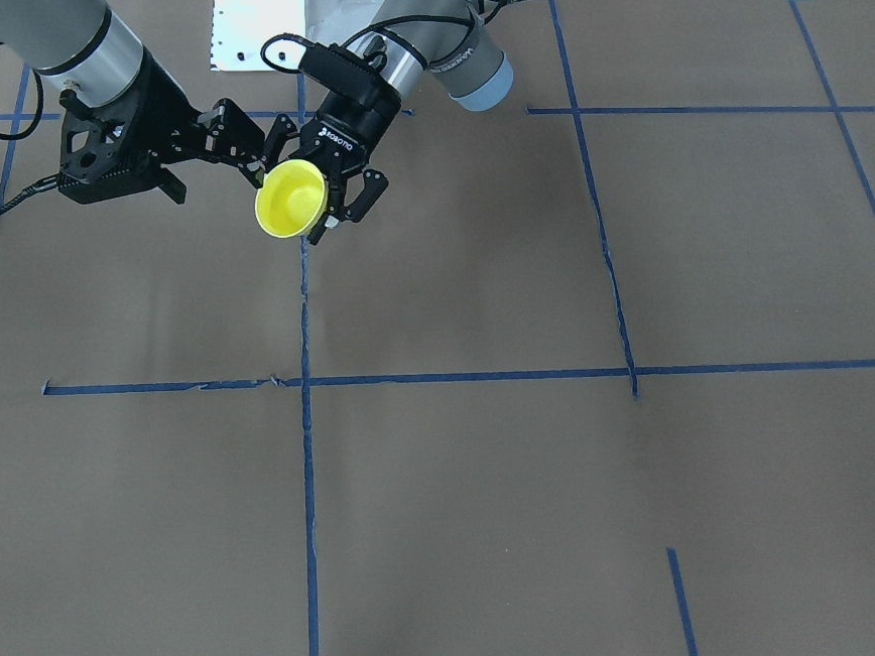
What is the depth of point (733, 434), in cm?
83.5
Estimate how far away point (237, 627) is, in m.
0.727
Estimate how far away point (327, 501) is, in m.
0.780
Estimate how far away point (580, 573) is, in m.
0.760
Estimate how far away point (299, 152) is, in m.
0.745
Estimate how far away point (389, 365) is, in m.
0.849
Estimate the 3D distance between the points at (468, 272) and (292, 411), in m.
0.291
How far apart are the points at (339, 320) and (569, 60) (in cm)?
55.6
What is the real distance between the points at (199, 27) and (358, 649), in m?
0.880
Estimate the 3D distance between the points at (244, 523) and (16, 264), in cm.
43.7
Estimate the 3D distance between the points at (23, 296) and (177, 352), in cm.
20.9
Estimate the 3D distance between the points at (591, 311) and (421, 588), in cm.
40.1
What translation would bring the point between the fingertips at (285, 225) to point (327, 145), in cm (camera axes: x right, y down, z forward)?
4.6, -8.3, -1.7
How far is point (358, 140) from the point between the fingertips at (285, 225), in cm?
12.0
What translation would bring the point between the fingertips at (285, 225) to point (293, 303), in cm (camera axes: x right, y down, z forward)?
-0.1, 8.7, 11.6
